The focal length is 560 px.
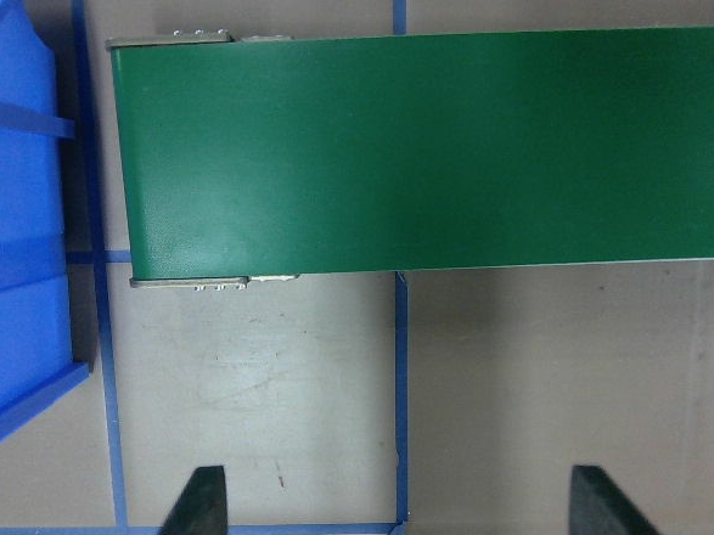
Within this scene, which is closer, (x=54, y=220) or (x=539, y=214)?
(x=539, y=214)

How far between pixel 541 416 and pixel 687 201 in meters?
0.202

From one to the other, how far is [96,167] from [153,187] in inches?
3.84

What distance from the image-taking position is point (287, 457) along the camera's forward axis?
469 mm

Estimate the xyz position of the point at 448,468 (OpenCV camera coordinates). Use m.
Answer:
(0.076, 0.168, 0.470)

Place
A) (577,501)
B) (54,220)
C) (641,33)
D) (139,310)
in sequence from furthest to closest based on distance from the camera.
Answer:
(139,310), (54,220), (641,33), (577,501)

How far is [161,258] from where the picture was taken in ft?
1.233

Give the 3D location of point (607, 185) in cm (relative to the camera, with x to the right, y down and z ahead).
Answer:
(16.4, -5.4, 36.9)

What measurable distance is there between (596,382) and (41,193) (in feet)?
1.472

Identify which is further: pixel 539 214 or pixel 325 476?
pixel 325 476

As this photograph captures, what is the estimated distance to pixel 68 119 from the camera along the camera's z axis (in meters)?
0.422

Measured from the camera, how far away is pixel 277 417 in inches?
18.26

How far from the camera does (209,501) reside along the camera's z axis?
129mm

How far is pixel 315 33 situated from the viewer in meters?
0.422

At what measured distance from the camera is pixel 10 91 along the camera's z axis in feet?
1.181

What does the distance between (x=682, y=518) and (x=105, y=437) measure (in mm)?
493

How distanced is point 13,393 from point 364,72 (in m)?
0.311

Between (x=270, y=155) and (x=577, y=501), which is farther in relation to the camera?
(x=270, y=155)

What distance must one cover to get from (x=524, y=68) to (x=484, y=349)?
0.707ft

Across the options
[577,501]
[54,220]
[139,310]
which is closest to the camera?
[577,501]

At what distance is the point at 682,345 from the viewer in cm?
45.5

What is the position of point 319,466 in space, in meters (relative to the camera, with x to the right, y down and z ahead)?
(-0.031, 0.166, 0.469)

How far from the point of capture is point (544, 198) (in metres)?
0.369
